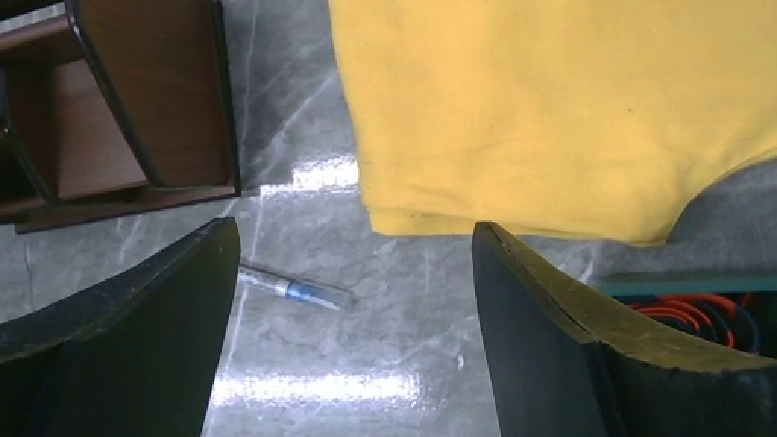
1. What is the projected distance from the fingertips to the wooden organiser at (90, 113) along the approach direction?
That'd be 164 mm.
2. Test item: indicate whether the wooden organiser is located left or right of the gripper.
Going by the photo, left.
